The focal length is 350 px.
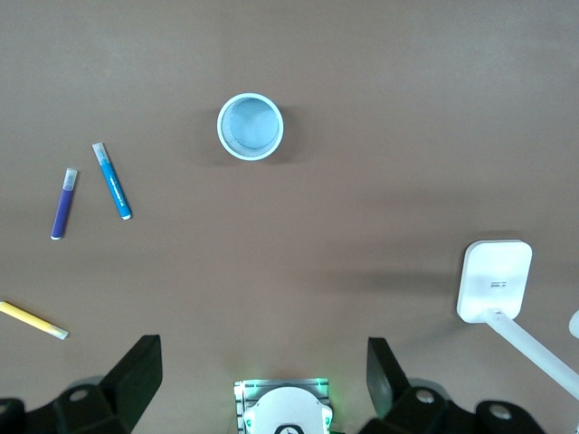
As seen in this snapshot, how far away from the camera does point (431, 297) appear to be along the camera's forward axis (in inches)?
26.74

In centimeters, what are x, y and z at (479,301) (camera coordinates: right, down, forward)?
(36.3, 16.1, 67.1)

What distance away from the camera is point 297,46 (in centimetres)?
53.6

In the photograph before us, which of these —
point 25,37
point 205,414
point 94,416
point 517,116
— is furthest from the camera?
point 205,414

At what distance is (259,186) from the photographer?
0.601 metres

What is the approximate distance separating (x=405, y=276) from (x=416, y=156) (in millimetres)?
225

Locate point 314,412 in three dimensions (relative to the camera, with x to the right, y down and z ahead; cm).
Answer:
(4.5, 38.6, 69.1)

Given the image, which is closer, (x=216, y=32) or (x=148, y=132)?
(x=216, y=32)

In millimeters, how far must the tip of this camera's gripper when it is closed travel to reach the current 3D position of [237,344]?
576

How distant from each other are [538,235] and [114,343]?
0.840m

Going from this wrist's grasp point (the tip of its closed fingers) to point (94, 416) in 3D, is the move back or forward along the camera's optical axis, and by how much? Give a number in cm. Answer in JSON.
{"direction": "back", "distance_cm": 6.7}

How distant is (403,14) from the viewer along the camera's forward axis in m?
0.527

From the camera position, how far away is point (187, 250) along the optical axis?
2.075 feet

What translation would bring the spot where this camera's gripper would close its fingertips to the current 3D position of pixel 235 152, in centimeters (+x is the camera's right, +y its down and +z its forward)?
(-7.0, -15.5, 34.2)

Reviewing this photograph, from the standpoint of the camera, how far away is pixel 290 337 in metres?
0.696

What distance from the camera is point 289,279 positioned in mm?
657

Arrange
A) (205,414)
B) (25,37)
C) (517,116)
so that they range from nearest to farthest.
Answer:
(25,37) → (517,116) → (205,414)

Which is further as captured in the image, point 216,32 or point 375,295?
point 375,295

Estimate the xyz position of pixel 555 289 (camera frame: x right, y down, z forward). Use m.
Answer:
(0.521, 0.141, 0.683)

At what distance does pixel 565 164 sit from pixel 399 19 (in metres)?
0.386

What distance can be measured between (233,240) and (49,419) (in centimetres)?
53.2

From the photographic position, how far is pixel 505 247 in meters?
0.638

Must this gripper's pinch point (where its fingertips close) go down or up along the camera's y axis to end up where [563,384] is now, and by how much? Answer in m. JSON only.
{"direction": "down", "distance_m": 0.183}

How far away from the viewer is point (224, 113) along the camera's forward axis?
1.623 ft

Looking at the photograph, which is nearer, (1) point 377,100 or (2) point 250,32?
(2) point 250,32

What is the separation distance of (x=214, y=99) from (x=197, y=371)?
532mm

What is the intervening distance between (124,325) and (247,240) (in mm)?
301
